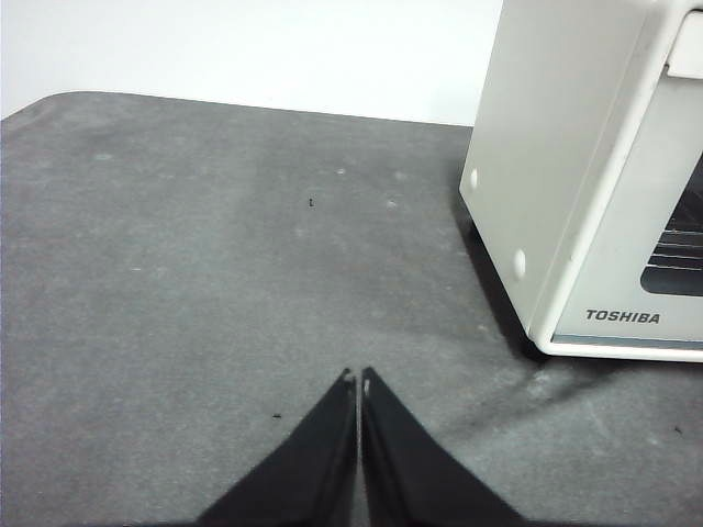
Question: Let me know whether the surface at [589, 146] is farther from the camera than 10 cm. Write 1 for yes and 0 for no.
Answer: 1

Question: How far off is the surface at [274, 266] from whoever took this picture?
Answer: 36.4 cm

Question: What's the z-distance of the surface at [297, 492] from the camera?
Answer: 7.2 cm

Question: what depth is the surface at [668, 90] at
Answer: 19.7 cm

